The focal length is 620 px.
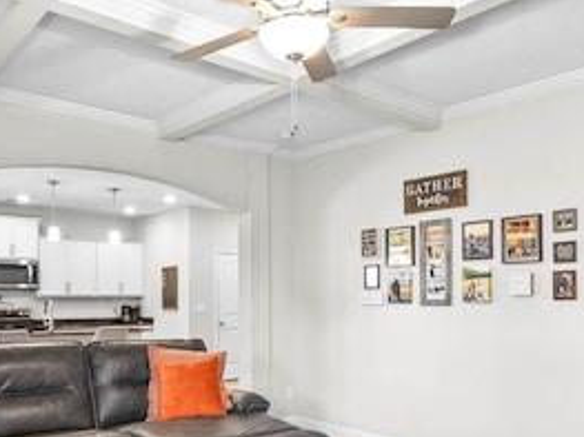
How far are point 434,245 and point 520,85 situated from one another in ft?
4.02

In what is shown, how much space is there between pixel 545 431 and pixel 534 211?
1432 mm

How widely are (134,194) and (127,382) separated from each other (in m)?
4.43

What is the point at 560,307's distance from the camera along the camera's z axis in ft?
12.9

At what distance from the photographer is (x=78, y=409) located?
3544 millimetres

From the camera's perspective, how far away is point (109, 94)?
429 cm

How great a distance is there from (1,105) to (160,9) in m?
1.74

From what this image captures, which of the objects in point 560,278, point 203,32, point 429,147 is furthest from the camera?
point 429,147

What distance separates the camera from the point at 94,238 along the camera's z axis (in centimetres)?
938

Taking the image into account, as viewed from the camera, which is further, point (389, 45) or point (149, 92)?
point (149, 92)

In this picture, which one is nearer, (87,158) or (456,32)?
(456,32)

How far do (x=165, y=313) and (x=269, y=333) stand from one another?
399 cm

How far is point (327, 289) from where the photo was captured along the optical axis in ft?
17.9

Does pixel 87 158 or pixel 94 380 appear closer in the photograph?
pixel 94 380

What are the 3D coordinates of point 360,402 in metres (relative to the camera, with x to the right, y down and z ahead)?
(0.58, 1.57, 5.04)

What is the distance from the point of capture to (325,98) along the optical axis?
410 centimetres

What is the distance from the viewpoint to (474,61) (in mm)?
3783

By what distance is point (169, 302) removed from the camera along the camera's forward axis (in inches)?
353

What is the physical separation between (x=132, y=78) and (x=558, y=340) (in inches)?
125

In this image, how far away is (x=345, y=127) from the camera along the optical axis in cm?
510

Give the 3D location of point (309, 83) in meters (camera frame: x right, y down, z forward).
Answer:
(0.10, -0.77, 3.75)

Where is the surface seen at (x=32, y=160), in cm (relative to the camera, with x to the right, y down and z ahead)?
(-180, -38, 427)

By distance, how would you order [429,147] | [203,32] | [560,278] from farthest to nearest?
[429,147]
[560,278]
[203,32]
